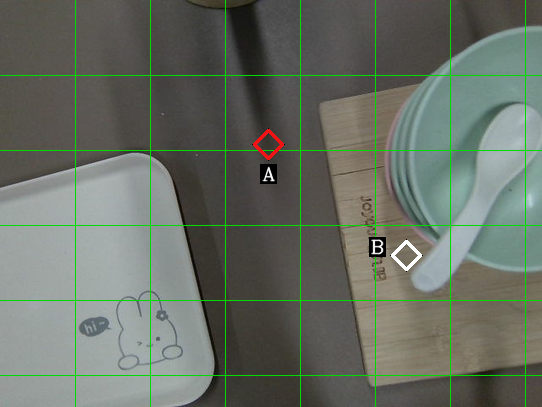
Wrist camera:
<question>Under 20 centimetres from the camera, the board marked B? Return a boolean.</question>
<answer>false</answer>
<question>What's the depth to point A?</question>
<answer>approximately 34.6 centimetres</answer>
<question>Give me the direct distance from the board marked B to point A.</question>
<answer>approximately 15.1 centimetres</answer>
